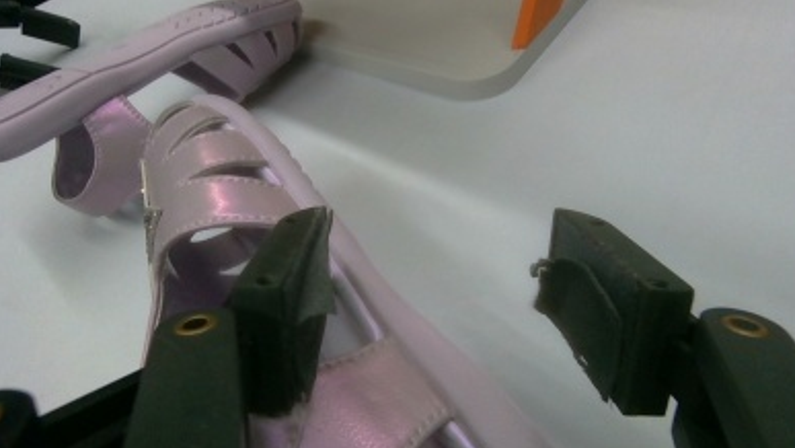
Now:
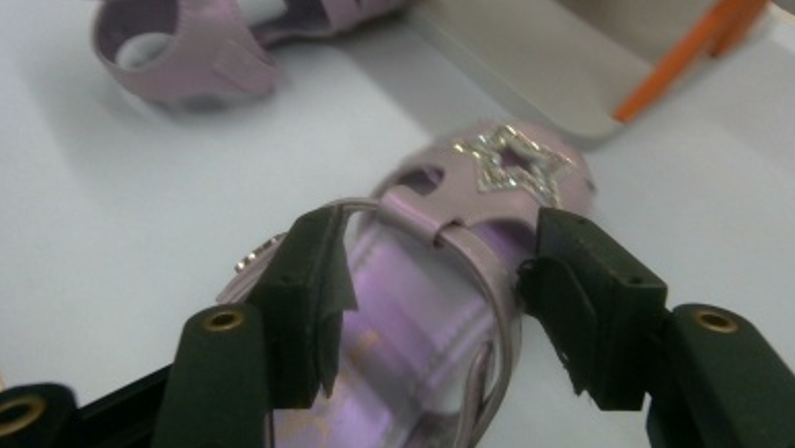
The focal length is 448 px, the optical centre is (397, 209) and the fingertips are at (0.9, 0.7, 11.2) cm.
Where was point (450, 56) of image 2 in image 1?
[356, 68]
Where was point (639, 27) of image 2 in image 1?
out of view
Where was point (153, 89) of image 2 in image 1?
[99, 205]
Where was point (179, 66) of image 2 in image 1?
[109, 179]
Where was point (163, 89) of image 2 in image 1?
[107, 202]
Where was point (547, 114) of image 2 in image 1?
[449, 76]
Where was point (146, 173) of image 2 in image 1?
[119, 274]
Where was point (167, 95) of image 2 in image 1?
[113, 205]
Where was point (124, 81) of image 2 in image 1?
[82, 209]
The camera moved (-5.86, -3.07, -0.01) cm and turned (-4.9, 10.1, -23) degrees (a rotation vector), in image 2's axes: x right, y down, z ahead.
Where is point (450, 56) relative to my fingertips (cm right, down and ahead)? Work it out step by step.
In image 1: (356, 68)
Lens distortion: small
With the camera's turn undone = (356, 68) rotated by (4.9, -10.1, 23) degrees = (344, 1)
Shift in x = 344 - 450 = -106 px
Pixels from centre = 344 - 397 = -53 px
Depth = (focal length · move right - pixels from centre · move ahead) / shift = (448 · (-5.86) - (-53) · (-0.01)) / (-106) = (-2625.28 - 0.53) / (-106) = -2625.81 / (-106) = 24.8 cm
Right of the camera = (x - centre x) · depth / focal length = (450 - 397) · 24.8 / 448 = 2.9 cm
Down from the camera = (y - centre y) · depth / focal length = (56 - 209) · 24.8 / 448 = -8.5 cm
From the fingertips = (right, down, depth) - fingertips = (2.9, -8.5, 24.8) - (0.9, 0.7, 11.2) = (2.0, -9.2, 13.6) cm
Between the fingers? no
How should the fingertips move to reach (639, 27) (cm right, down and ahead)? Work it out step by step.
In image 1: out of view, so can't triangulate
Depth by eye ≈ 28.8 cm
Right of the camera ≈ 15.7 cm
Down from the camera ≈ -11.8 cm
From the fingertips = (right, down, depth) - fingertips = (15.7, -11.8, 28.8) - (0.9, 0.7, 11.2) = (14.8, -12.5, 17.6) cm
Between the fingers? no
